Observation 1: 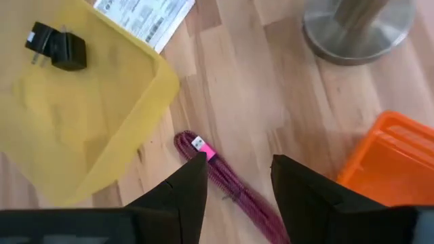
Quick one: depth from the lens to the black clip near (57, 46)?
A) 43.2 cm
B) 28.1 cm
B
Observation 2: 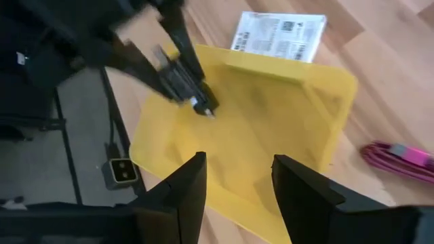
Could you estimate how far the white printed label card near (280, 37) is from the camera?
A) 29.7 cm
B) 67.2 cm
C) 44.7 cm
A
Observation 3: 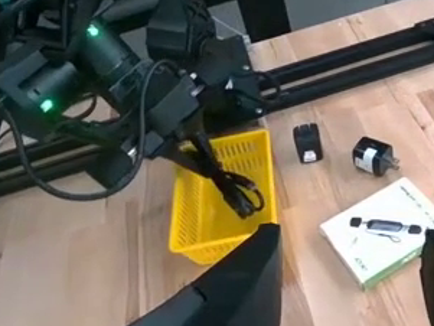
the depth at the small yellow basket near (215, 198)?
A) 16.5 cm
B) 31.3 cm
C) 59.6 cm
C
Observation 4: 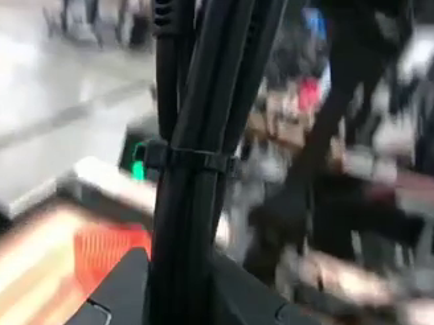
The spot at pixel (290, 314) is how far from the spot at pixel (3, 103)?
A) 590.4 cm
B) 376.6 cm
B
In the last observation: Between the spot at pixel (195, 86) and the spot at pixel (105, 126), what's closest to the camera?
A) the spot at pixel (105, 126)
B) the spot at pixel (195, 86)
B
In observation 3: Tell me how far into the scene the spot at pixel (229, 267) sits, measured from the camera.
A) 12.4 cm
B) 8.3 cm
B
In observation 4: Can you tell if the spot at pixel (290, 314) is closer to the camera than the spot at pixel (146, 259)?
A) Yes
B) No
A
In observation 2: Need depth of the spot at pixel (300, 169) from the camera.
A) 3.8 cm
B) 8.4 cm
B
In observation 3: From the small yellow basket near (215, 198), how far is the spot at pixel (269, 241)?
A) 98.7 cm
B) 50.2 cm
B
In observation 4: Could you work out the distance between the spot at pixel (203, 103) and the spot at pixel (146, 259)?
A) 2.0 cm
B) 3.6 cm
B
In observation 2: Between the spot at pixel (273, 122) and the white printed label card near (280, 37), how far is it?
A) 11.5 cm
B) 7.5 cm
A
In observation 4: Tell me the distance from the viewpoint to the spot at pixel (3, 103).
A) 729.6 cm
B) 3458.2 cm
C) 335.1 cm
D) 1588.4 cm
C
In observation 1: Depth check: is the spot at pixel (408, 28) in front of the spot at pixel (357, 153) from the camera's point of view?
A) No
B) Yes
A
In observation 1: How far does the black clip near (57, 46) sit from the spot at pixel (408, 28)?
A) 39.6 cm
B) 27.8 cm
A
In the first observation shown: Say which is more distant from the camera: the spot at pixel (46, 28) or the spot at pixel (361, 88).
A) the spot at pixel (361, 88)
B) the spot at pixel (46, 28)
B
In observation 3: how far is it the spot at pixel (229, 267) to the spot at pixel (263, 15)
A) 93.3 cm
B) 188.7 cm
A
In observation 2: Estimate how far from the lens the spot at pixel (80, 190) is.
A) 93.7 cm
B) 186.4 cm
B
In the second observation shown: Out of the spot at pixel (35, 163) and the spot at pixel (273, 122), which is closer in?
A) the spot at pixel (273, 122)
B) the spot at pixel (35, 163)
A
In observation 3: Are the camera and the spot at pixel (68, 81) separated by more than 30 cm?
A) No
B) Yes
B
